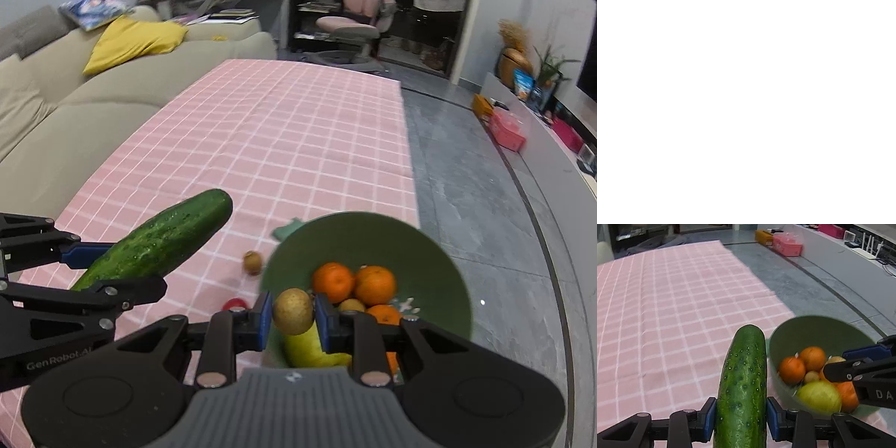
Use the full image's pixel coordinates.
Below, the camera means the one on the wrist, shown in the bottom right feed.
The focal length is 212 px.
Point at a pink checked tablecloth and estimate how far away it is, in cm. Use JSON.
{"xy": [662, 321], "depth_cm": 44.3}
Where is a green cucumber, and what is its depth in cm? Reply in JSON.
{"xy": [744, 388], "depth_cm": 13.4}
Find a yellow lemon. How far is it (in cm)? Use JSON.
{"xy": [819, 396], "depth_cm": 25.8}
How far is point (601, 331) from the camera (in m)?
0.412
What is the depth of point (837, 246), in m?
1.511
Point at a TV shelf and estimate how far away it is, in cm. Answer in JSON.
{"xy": [852, 264], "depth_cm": 143.3}
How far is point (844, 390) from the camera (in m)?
0.290
